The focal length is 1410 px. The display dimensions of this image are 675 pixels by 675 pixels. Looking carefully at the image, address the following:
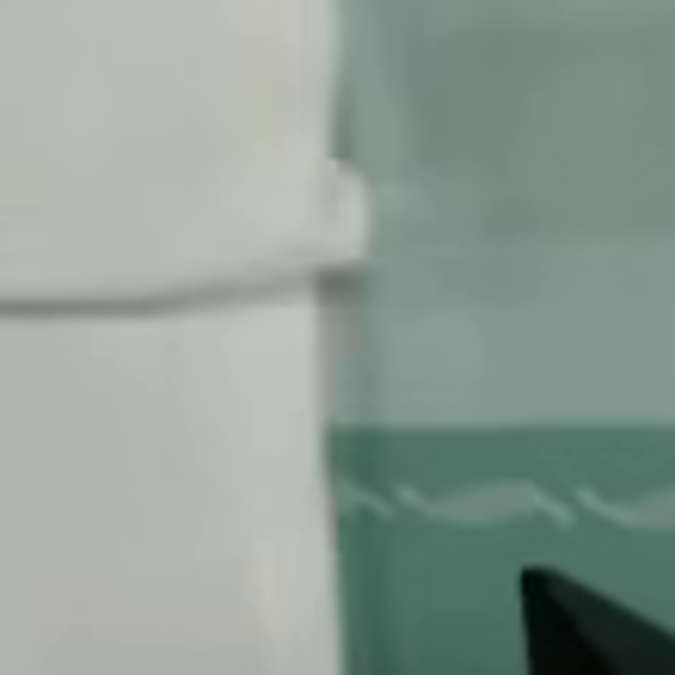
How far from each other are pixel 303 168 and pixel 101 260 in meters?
0.053

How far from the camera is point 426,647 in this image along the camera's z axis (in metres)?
0.325

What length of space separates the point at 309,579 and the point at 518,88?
0.129 metres

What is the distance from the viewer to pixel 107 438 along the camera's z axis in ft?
1.060

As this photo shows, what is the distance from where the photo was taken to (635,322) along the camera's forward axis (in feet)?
0.900

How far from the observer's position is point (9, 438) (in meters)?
0.331

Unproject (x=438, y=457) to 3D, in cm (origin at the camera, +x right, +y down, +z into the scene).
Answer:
(2.1, 2.5, 30.0)

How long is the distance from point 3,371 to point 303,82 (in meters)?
0.106

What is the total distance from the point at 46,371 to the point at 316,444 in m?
0.065

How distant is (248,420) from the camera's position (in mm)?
310

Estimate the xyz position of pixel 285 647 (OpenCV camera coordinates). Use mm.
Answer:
(-13, 74, 338)

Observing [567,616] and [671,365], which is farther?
[671,365]

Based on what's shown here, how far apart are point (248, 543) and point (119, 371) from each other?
0.167ft

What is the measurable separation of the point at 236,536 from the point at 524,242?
0.104 m

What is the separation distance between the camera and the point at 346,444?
305 millimetres

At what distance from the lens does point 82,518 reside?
337mm

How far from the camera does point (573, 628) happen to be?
0.176 m

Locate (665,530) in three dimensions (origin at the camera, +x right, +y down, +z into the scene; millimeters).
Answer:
(67, 40, 294)

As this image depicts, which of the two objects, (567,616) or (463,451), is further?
(463,451)

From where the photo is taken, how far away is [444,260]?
0.278 metres

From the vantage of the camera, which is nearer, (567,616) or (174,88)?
(567,616)
